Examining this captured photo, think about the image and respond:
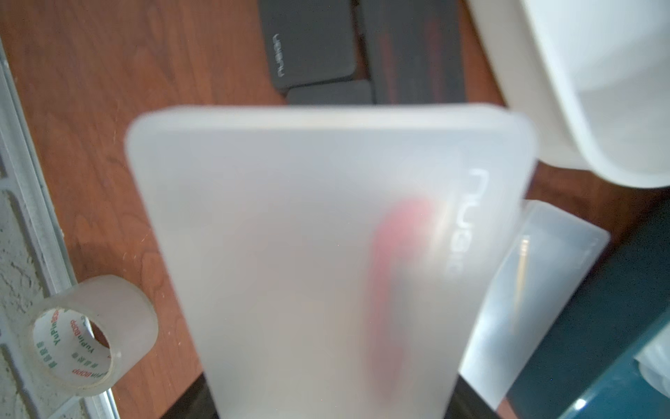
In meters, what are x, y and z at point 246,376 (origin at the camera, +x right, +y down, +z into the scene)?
(-0.022, 0.040, 0.062)

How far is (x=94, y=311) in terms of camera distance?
210 millimetres

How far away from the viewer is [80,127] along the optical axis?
22.8cm

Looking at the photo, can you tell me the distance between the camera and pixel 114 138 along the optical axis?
22.8 cm

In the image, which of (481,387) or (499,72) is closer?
(499,72)

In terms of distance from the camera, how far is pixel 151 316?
9.71 inches

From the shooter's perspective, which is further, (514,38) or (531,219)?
(531,219)

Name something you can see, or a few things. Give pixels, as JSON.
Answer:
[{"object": "clear tape roll", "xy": [90, 334]}, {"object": "held frosted case", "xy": [327, 253]}]

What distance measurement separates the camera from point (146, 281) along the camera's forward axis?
0.251 m

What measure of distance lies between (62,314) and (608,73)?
53.8 centimetres

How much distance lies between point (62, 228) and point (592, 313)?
1.702 ft

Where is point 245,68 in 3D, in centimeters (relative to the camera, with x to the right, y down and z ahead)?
(-7.5, -12.0, 20.7)

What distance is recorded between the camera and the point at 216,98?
0.700 ft

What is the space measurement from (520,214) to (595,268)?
9.4 cm

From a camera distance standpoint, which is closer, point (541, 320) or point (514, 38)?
point (514, 38)

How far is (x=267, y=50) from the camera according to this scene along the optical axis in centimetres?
18.3

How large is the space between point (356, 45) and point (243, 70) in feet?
0.330

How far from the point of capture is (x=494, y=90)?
0.652ft
